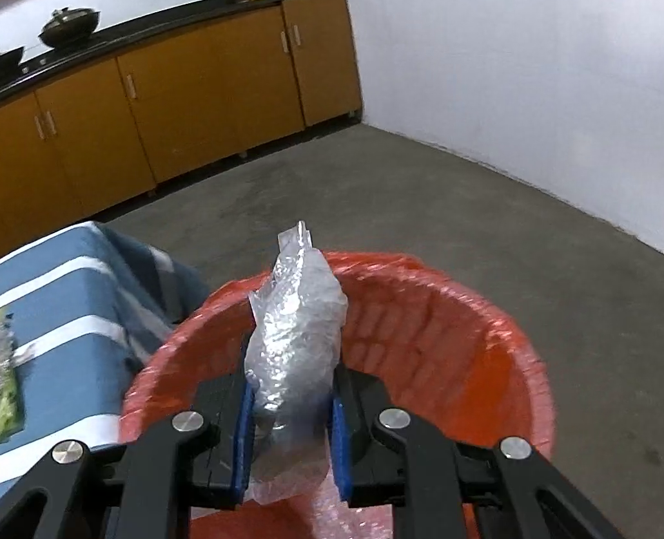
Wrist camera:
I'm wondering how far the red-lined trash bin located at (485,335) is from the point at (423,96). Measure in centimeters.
Straight line: 162.3 centimeters.

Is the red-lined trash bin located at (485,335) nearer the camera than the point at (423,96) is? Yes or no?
yes

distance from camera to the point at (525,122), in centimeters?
125.0 centimeters or so.

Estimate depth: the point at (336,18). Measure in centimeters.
Around 171.1 centimeters.

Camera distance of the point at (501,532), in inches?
It's about 2.2 inches away.

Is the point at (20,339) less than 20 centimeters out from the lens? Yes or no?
no

